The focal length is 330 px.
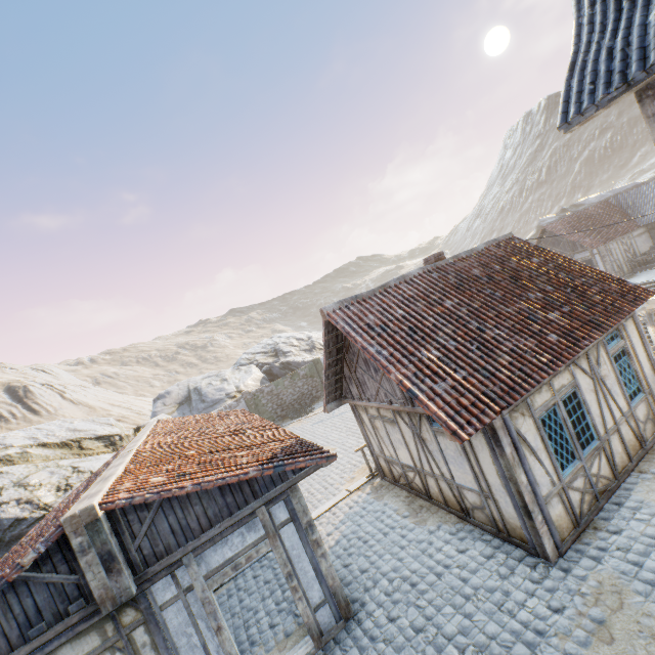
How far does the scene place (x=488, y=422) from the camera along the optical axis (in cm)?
571

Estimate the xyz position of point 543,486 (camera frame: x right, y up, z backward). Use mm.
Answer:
(4092, -3009, -6191)

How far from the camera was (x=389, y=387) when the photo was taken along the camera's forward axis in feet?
26.7

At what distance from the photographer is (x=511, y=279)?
9.17 metres

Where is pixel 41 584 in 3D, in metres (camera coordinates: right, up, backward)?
(-4.28, -3.85, -4.90)

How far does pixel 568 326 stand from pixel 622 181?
95606 millimetres

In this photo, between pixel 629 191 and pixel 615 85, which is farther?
pixel 629 191

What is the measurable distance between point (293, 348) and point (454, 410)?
101 ft

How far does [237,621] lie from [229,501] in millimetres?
4169

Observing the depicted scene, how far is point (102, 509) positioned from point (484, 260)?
1086cm

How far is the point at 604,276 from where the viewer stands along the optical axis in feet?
30.6

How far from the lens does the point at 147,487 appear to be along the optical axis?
228 inches

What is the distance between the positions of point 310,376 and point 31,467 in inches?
692

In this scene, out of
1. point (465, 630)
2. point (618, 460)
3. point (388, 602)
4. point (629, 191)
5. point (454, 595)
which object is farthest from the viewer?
point (629, 191)

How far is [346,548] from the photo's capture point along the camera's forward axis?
8.67 m

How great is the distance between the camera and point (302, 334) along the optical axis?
40875 millimetres

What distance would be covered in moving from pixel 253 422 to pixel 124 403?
145ft

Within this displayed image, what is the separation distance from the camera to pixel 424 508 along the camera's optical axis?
893 centimetres

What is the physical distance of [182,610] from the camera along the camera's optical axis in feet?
18.2

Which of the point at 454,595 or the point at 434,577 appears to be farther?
the point at 434,577

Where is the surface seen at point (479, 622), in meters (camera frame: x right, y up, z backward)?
(2.58, -5.01, -5.56)

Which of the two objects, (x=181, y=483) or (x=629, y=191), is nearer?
(x=181, y=483)

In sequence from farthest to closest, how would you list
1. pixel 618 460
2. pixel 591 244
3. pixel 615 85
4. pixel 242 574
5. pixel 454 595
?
pixel 591 244 > pixel 242 574 > pixel 618 460 > pixel 454 595 > pixel 615 85
